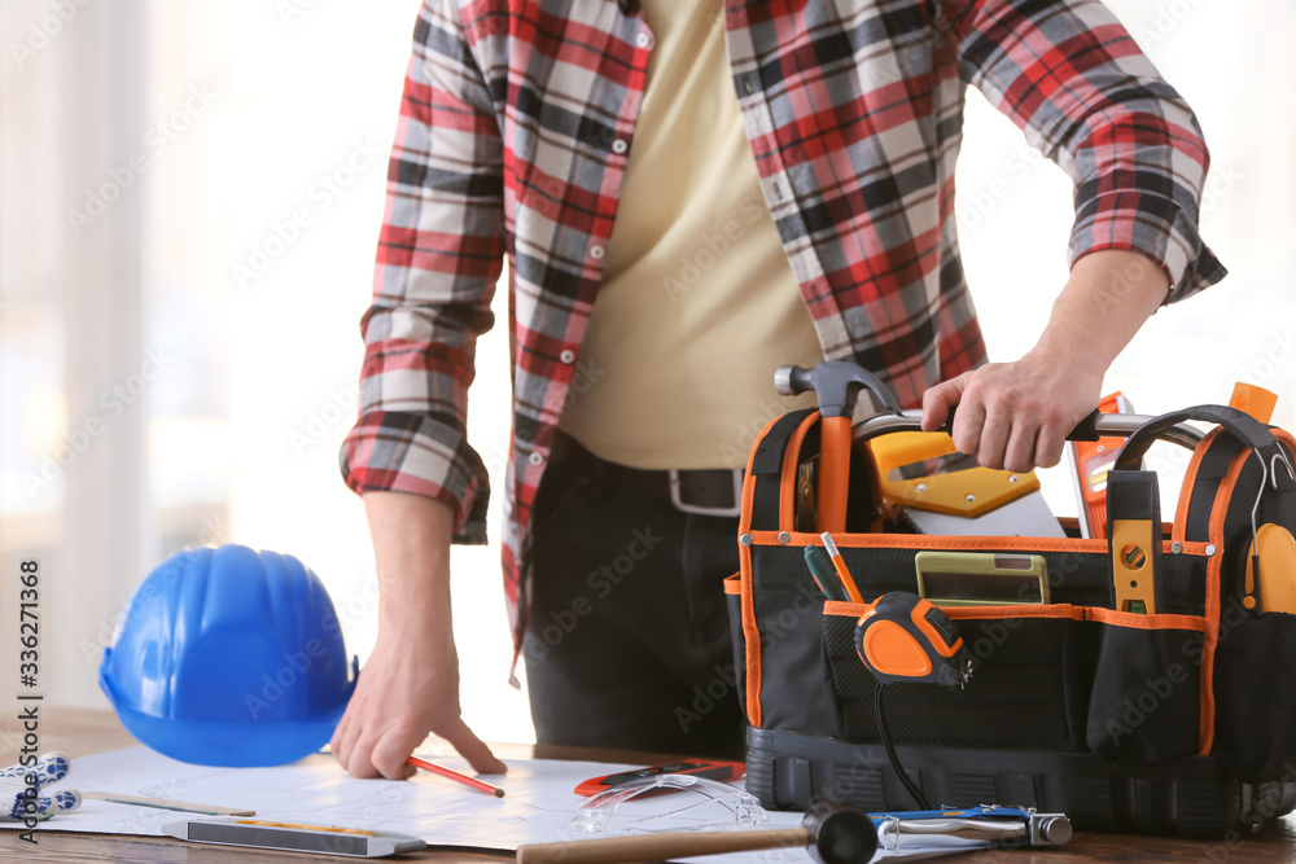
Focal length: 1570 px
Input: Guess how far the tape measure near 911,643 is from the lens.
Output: 113.4 cm.
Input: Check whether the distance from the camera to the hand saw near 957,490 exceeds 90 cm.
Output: Yep.
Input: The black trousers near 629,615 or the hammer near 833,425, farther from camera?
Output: The black trousers.
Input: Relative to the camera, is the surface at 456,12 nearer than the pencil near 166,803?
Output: Nope.
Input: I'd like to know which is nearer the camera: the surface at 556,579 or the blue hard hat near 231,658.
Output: The blue hard hat near 231,658.
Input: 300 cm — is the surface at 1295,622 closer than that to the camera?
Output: Yep.
